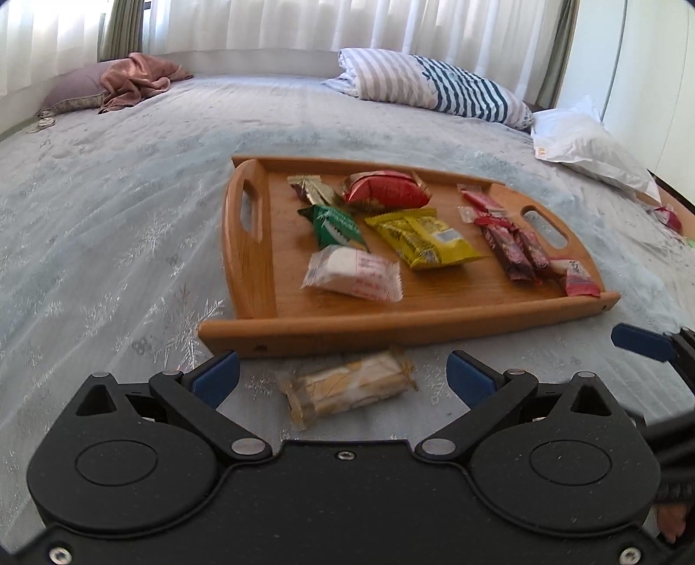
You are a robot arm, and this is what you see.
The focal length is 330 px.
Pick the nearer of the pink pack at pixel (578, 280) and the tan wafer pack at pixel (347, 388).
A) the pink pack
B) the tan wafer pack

B

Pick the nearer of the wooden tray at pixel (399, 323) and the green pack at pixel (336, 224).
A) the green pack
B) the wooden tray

B

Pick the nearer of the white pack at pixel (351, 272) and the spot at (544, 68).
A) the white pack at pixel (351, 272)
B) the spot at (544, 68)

A

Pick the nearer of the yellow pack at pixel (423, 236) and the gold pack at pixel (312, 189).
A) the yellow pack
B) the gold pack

A

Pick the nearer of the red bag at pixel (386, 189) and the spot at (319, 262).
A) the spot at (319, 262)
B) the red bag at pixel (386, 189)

A

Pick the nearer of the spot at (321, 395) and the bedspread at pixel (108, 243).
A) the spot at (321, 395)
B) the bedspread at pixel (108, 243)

A

